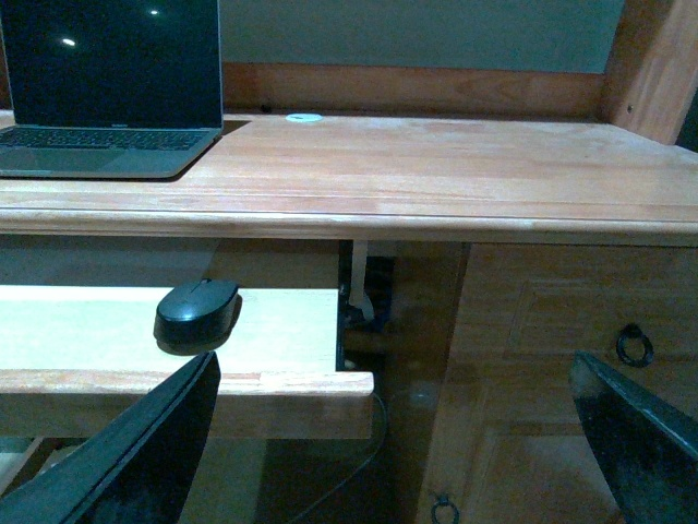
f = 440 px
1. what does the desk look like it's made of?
light brown wood
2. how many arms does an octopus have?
an octopus has eight arms.
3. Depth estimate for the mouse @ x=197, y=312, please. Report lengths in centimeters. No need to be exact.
Approx. 34 centimetres.
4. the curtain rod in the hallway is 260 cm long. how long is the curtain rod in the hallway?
the curtain rod in the hallway is 260 cm long.
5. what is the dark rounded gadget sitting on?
it's on a pale pull-out shelf under the desktop.
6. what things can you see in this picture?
there's an open laptop, a computer mouse, a wooden desk with a pull-out shelf, a cable, dark ring pulls and the two gripper fingers.
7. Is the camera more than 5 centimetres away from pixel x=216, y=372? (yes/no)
Yes.
